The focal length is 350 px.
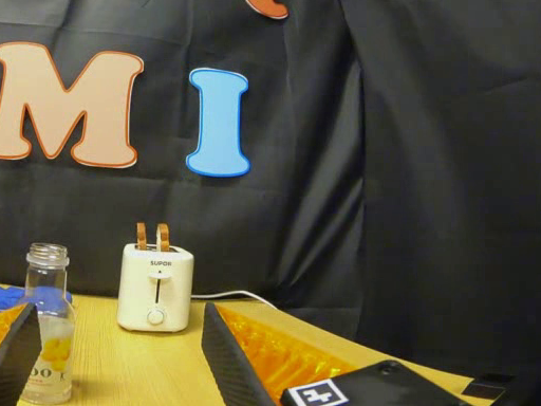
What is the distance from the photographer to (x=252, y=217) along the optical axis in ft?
2.756

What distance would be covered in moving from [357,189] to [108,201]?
67.0 cm

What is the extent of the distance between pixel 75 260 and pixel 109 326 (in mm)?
231

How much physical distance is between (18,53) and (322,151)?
844 millimetres

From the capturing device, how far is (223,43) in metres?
0.832

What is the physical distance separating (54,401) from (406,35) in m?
1.253

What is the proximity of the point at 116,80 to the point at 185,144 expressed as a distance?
0.237 metres

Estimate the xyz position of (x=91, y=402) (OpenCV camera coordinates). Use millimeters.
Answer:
(-160, 258, 277)

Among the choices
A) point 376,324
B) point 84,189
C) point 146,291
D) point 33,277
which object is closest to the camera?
point 33,277

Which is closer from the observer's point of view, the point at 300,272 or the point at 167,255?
the point at 167,255

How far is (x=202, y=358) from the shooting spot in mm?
468

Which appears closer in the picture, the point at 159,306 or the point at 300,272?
the point at 159,306

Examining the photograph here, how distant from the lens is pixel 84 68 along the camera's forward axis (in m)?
0.634

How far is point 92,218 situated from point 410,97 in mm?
923

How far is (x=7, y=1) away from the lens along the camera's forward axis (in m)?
0.523

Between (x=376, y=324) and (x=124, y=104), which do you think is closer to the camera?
(x=124, y=104)

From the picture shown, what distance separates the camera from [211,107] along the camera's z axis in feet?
2.601

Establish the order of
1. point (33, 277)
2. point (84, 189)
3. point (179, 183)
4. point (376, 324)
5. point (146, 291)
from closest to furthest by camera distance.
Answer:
point (33, 277) → point (146, 291) → point (84, 189) → point (179, 183) → point (376, 324)

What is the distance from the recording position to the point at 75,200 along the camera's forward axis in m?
0.649

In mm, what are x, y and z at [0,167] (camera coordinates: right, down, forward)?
(-575, -77, 558)

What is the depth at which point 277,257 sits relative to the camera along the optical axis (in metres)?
0.889

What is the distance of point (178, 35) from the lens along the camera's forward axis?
76.6cm

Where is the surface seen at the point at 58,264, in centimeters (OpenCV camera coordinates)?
(-17.9, 6.8, 25.2)
